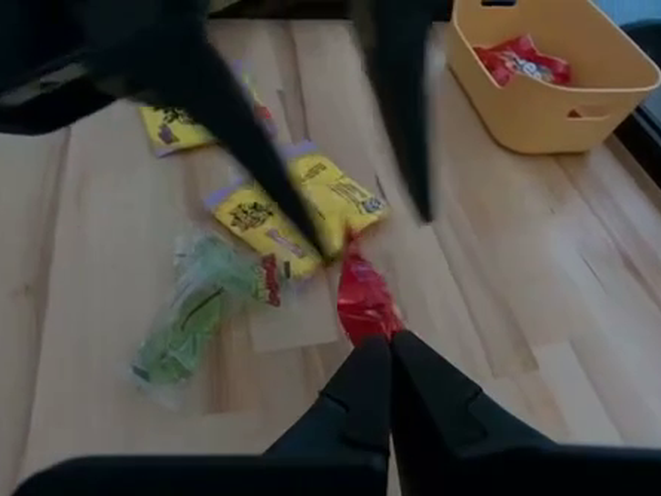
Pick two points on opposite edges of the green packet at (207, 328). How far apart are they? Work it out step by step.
Actual span ≈ 6.2 cm
Opposite edges: (184, 382), (240, 254)
Span in pixels = √((240 − 184)² + (382 − 254)²) = 140 px
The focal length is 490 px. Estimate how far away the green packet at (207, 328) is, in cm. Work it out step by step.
Depth = focal length × actual span / span in pixels = 490 × 6.2 / 140 = 21.7 cm
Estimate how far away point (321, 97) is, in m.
0.349
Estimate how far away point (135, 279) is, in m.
0.240
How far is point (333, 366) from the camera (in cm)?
22.5
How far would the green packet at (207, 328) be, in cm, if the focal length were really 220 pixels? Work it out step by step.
Depth = focal length × actual span / span in pixels = 220 × 6.2 / 140 = 9.7 cm
